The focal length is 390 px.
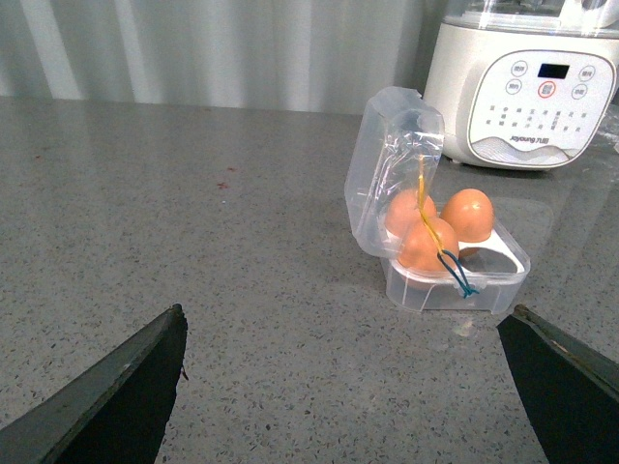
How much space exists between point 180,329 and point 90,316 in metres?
0.194

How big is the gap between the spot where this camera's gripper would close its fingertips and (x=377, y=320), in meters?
0.171

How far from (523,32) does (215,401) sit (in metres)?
0.480

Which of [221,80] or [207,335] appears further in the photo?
[221,80]

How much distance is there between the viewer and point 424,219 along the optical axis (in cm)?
24.0

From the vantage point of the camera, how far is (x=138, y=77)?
707 millimetres

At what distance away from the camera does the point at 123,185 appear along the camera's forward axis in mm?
430

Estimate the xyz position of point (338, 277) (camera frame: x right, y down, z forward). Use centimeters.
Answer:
(2.3, 3.1, 30.3)

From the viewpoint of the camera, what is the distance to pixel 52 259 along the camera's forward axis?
0.306 m

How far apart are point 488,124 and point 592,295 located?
0.776 feet

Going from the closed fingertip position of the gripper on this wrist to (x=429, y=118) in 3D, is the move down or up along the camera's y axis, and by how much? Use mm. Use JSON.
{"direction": "up", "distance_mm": 85}

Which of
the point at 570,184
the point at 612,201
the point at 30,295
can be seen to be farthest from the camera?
the point at 570,184

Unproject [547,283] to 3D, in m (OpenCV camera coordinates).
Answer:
(0.195, 0.037, 0.313)

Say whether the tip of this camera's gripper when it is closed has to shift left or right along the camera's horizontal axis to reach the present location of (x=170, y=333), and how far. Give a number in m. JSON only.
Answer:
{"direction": "left", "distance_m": 0.041}

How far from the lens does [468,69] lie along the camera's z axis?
450 mm

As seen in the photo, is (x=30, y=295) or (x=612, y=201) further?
(x=612, y=201)

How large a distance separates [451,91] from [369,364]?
0.384m

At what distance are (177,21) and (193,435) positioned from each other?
684 millimetres

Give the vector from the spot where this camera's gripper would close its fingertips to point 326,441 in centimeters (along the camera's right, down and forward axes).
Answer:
(0.0, 7.9, 8.7)

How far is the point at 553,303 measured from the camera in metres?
0.292

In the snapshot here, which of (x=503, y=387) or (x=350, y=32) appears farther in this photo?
(x=350, y=32)

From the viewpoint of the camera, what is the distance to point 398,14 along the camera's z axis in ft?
2.108

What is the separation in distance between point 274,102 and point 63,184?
40.9cm

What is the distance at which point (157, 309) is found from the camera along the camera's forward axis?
0.263m

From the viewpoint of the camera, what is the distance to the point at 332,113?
0.744 meters

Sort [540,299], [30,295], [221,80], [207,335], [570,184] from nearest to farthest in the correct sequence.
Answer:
[207,335]
[30,295]
[540,299]
[570,184]
[221,80]

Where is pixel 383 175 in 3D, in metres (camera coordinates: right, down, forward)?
(0.042, -0.035, 0.218)
